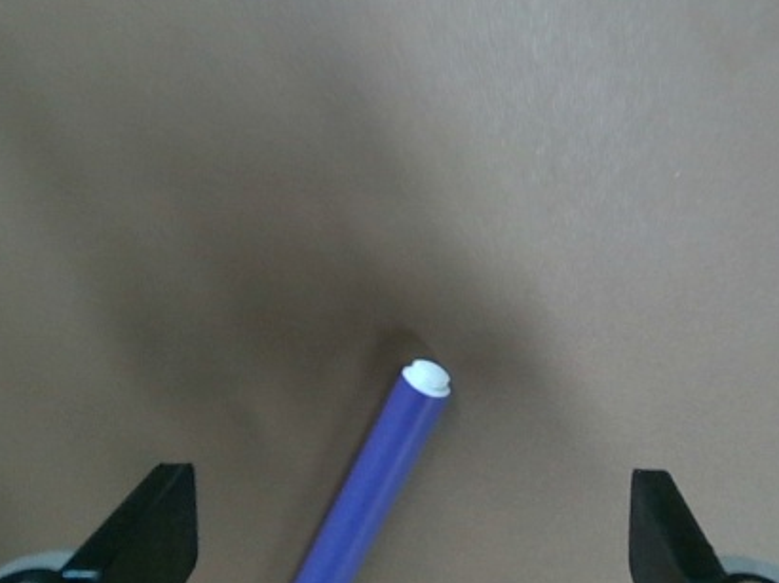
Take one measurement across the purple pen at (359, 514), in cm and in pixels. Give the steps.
Actual size ≈ 1.6 cm
Edges: (334, 501), (381, 526)
Size in pixels = √((381 − 334)² + (526 − 501)²) = 53 px
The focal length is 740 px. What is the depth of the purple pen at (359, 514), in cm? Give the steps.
Depth = focal length × actual size / size in pixels = 740 × 1.6 / 53 = 22.3 cm
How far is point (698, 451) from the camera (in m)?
0.230
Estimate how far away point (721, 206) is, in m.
0.220
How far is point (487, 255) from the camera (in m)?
0.219
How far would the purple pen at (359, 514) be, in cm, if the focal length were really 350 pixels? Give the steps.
Depth = focal length × actual size / size in pixels = 350 × 1.6 / 53 = 10.6 cm
